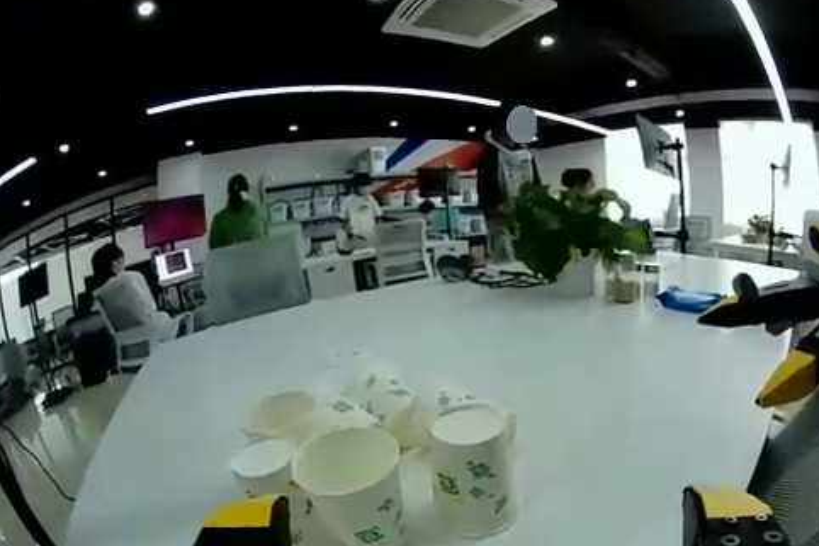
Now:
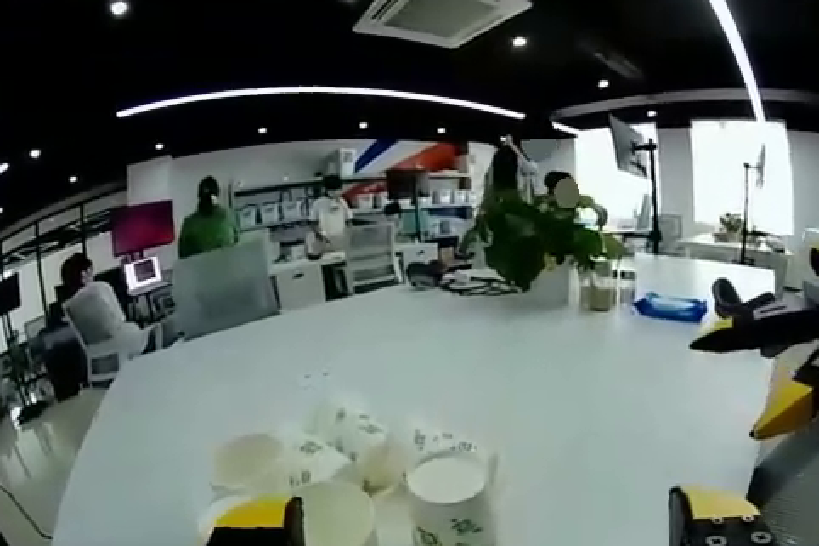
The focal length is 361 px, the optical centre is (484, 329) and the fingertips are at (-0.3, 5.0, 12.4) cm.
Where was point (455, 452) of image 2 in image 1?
[477, 407]
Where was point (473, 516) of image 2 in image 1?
[488, 460]
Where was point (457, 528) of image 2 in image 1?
[473, 471]
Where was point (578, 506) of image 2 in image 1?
[592, 471]
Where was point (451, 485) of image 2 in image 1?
[470, 432]
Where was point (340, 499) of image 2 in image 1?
[366, 440]
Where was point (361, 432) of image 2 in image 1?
[390, 396]
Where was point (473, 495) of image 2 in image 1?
[489, 439]
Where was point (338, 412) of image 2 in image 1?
[369, 378]
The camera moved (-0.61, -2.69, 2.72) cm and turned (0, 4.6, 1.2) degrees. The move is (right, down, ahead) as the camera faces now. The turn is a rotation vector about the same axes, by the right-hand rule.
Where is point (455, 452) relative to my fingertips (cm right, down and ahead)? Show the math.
Match in image 1: (477, 407)
Lens distortion: too large to triangulate
Depth ≈ 23.5 cm
Right of the camera ≈ -2.0 cm
Down from the camera ≈ 8.4 cm
From the fingertips = (right, down, depth) - fingertips = (-2.0, 8.4, 23.5) - (-0.3, 5.0, 12.4) = (-1.7, 3.4, 11.1) cm
Between the fingers? no
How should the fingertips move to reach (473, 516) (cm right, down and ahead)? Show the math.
Match in image 1: (488, 460)
Lens distortion: too large to triangulate
Depth ≈ 19.3 cm
Right of the camera ≈ -0.7 cm
Down from the camera ≈ 11.1 cm
From the fingertips = (right, down, depth) - fingertips = (-0.7, 11.1, 19.3) - (-0.3, 5.0, 12.4) = (-0.4, 6.1, 6.9) cm
Between the fingers? no
